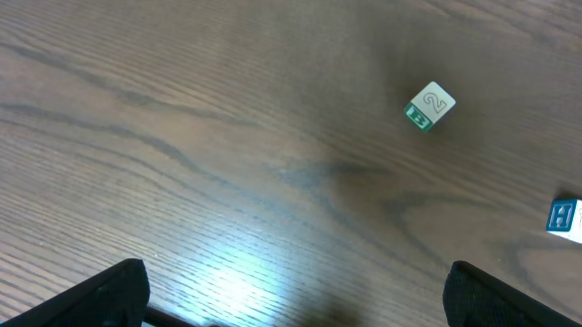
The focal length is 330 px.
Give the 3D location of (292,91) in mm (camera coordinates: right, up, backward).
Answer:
(2, 75, -337)

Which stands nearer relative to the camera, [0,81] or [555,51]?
[555,51]

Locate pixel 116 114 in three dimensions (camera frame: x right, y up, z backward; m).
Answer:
(-0.187, 0.053, -0.346)

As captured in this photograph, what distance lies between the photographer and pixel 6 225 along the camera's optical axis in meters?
0.332

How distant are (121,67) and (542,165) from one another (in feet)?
1.460

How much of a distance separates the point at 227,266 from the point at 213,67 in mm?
207

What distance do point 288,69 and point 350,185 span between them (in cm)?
13.8

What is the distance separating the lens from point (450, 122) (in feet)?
1.053

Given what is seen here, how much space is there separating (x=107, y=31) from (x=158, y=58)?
7.2 centimetres

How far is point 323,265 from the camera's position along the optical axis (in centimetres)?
30.5

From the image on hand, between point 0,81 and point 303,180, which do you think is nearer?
point 303,180

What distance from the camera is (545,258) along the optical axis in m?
0.293

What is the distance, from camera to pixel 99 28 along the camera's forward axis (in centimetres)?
36.5

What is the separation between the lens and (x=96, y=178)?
13.18 inches

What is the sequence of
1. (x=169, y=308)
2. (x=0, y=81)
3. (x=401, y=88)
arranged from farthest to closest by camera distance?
1. (x=0, y=81)
2. (x=401, y=88)
3. (x=169, y=308)

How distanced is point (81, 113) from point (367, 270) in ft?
1.113

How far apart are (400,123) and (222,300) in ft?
0.804

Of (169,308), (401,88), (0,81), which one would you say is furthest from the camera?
(0,81)

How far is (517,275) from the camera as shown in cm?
29.2

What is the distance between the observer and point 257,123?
33.4 cm

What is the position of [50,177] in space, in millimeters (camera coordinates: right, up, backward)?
(-252, -15, -338)

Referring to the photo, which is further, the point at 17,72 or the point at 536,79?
the point at 17,72

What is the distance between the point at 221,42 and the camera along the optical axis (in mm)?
352
